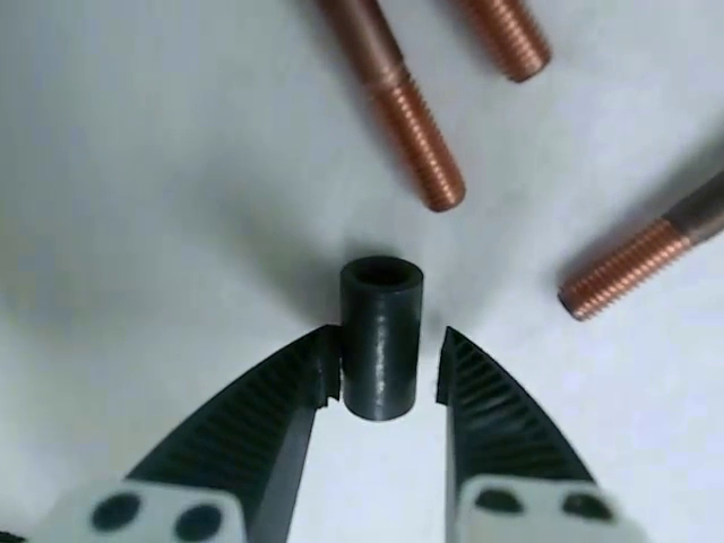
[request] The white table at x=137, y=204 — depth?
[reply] Its depth is about 12.1 centimeters.
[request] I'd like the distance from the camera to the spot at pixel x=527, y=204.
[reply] Somewhere near 11.6 centimeters.
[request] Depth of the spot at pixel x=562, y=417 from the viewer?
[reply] 14.4 centimeters or so.
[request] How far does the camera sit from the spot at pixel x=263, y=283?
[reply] Its depth is about 13.0 centimeters.
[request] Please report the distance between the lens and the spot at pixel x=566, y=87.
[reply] Looks like 10.5 centimeters.
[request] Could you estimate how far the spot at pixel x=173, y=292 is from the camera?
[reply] I'd estimate 13.1 centimeters.
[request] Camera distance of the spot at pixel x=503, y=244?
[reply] The spot at pixel x=503, y=244 sits about 12.1 centimeters away.
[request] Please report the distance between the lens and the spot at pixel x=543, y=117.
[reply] Depth: 10.8 centimeters.
